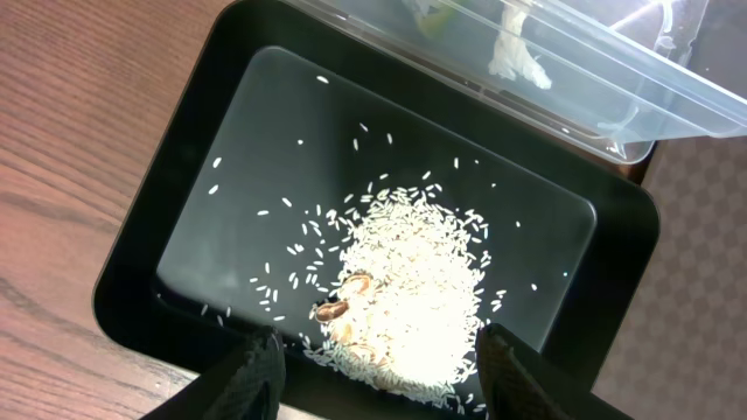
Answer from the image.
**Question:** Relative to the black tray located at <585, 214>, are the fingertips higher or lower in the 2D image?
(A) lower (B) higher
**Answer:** A

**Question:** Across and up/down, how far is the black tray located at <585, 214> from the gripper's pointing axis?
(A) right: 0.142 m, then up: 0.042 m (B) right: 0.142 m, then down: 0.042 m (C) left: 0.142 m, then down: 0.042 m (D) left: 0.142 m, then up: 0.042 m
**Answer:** B

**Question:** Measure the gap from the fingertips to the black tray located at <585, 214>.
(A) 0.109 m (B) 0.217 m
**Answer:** B

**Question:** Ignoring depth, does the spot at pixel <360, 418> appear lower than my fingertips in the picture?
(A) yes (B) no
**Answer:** A

